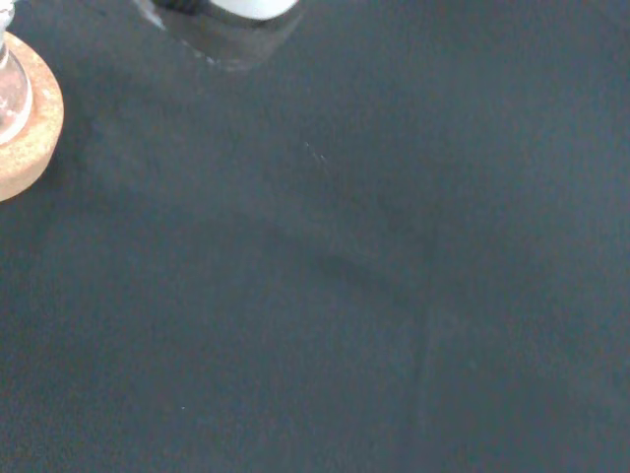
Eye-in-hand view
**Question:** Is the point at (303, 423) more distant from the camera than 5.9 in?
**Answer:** Yes.

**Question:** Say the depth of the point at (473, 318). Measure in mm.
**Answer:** 425 mm.

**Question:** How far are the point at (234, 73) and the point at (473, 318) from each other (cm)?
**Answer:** 23.3 cm.

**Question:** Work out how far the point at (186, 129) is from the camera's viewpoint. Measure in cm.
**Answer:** 34.9 cm.

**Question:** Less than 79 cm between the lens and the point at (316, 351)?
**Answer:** Yes.

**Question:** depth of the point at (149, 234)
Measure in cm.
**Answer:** 31.8 cm.

